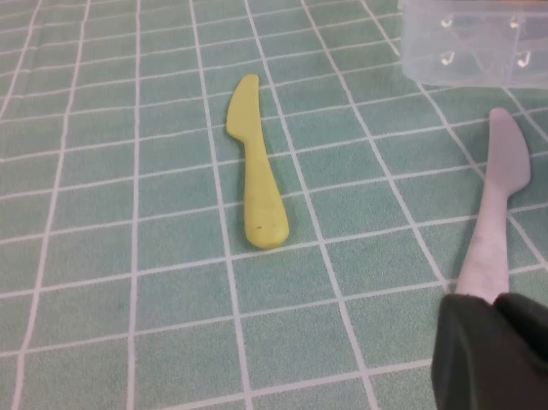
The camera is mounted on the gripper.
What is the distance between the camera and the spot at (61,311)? approx. 28.4cm
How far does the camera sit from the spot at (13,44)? approx. 51.5cm
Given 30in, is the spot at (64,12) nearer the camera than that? yep
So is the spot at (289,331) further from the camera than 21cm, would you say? yep
